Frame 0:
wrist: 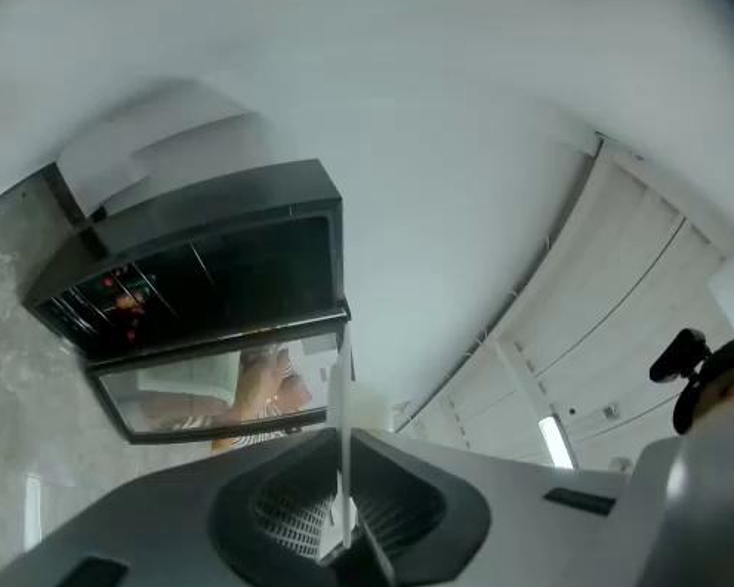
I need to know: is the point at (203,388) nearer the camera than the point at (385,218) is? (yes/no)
Yes.
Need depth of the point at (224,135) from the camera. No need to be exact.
0.59 meters.
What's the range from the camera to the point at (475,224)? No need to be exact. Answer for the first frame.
1.28 meters.
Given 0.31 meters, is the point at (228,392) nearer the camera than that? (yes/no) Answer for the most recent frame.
No.
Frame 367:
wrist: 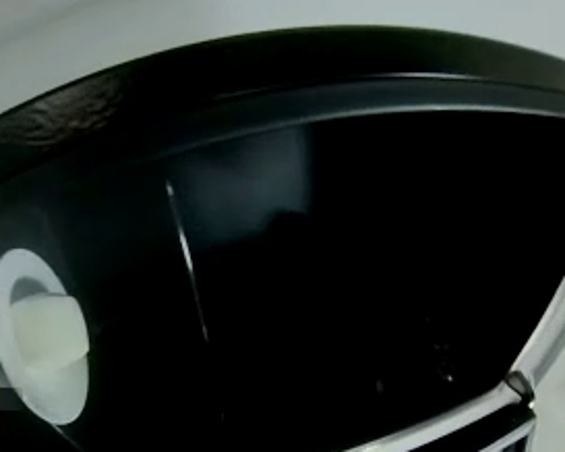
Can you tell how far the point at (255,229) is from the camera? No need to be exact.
0.48 meters.
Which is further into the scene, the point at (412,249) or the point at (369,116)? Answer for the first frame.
The point at (412,249).
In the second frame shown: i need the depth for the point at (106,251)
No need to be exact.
0.39 meters.
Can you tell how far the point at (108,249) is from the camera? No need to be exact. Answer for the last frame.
0.39 meters.
